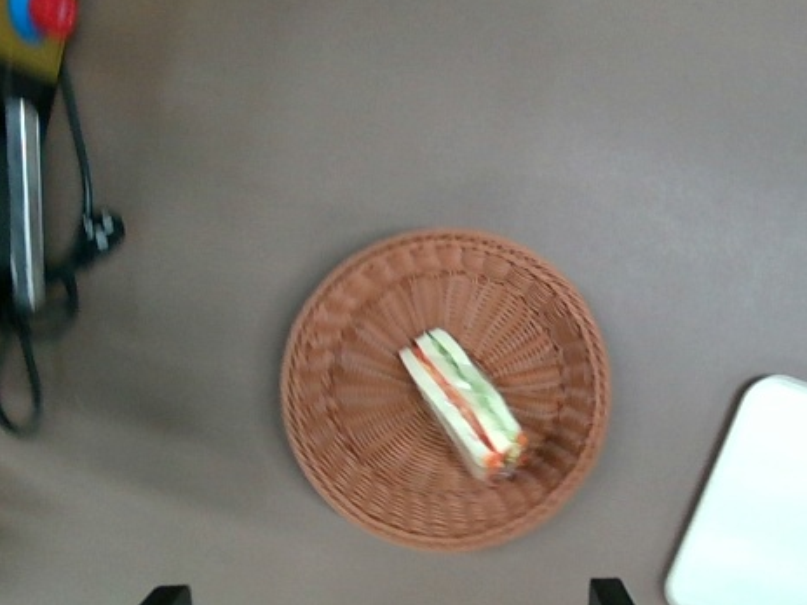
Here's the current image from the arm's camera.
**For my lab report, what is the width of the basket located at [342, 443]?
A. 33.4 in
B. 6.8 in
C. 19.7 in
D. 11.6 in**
D

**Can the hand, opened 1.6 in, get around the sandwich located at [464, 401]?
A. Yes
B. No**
B

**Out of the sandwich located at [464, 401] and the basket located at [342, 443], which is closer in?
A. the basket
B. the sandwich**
B

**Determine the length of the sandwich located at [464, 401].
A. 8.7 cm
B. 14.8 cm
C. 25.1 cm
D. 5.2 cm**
B

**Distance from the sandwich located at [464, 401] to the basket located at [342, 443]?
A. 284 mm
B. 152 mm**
B

